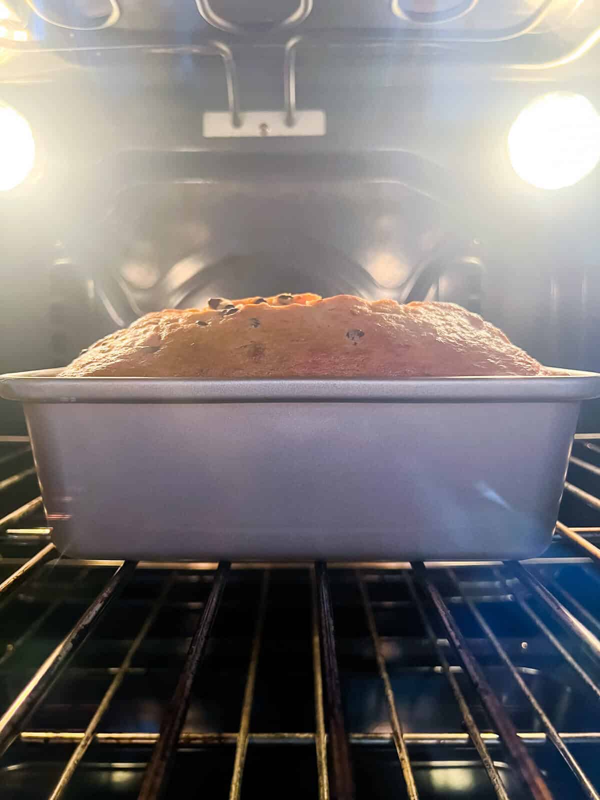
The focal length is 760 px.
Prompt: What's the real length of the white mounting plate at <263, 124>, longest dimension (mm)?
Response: 75

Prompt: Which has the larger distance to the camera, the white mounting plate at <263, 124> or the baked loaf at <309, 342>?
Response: white mounting plate

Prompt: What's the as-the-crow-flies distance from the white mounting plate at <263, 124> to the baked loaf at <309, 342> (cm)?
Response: 18.3

